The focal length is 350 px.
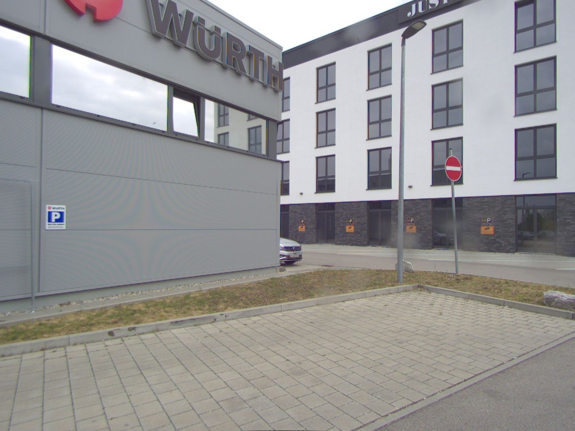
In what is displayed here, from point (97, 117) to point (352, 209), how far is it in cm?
1906

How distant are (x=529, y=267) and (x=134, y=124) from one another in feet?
40.1

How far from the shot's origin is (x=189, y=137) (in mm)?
8327

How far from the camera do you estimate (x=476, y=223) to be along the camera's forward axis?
19139mm

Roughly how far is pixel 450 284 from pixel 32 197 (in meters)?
8.13

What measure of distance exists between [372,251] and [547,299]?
1118cm

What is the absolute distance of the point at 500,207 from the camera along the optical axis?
18.5 m

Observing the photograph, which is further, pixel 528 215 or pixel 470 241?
pixel 470 241

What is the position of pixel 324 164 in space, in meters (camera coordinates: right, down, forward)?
(2.65, -3.52, 25.44)

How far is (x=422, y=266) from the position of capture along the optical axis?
11561mm

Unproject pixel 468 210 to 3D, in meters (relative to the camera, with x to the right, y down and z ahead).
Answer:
(9.88, -0.26, 19.41)

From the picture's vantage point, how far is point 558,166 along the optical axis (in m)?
17.0

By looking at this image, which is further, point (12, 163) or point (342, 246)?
point (342, 246)

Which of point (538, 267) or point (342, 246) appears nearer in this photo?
point (538, 267)

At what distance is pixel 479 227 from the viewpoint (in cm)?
1908

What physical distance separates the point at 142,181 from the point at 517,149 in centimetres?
1866

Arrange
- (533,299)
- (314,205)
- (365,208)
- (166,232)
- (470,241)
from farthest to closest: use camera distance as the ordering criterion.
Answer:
(314,205)
(365,208)
(470,241)
(166,232)
(533,299)

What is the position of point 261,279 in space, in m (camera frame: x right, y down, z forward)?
(-0.61, 1.45, 8.35)

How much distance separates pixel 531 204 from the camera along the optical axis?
17.8 m

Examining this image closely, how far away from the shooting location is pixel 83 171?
640 centimetres

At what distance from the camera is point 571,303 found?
5.87m

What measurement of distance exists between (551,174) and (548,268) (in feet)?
27.0

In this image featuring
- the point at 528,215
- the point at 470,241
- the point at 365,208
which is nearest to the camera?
the point at 528,215
